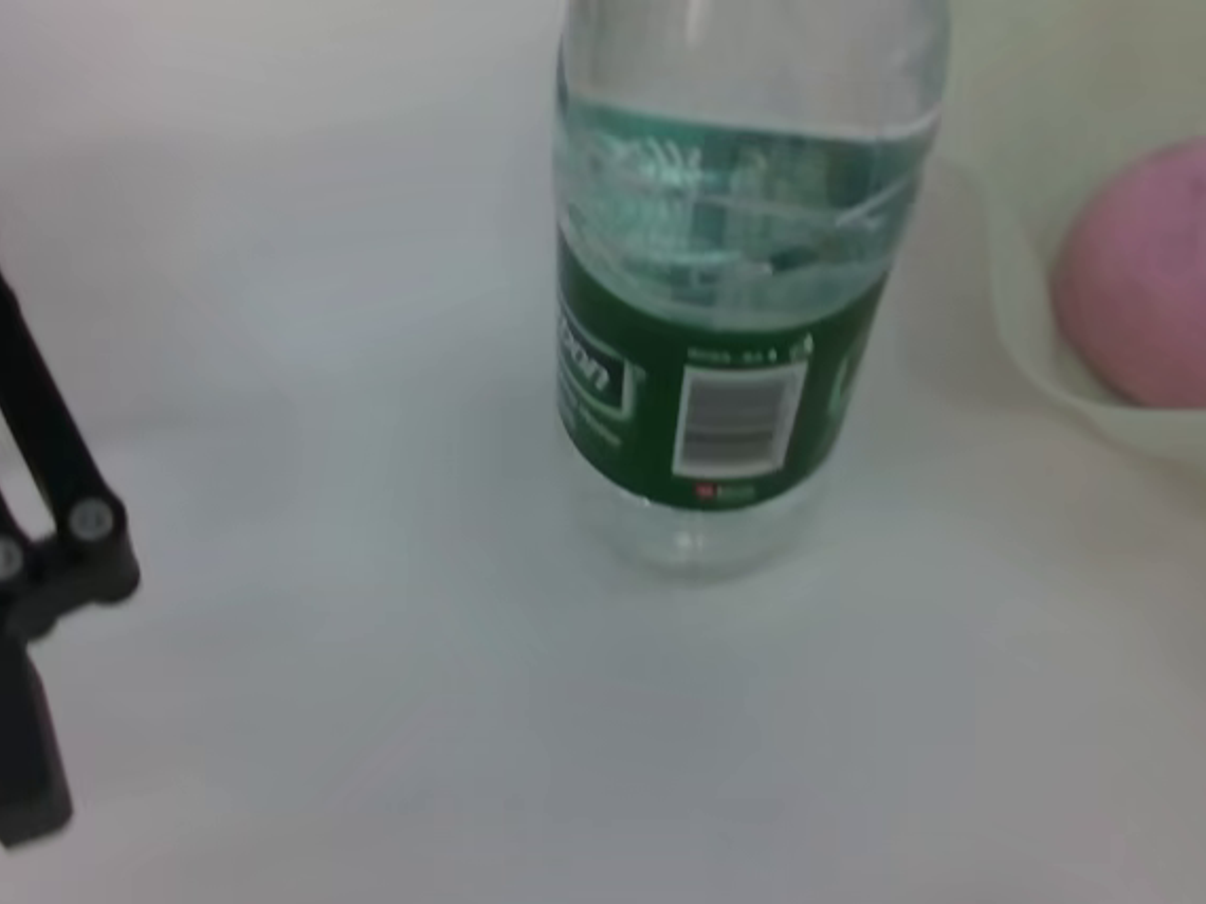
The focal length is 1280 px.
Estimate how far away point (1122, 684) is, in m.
0.26
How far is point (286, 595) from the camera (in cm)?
26.7
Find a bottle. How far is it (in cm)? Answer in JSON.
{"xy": [745, 138], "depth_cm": 18.0}
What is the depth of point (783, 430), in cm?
23.0
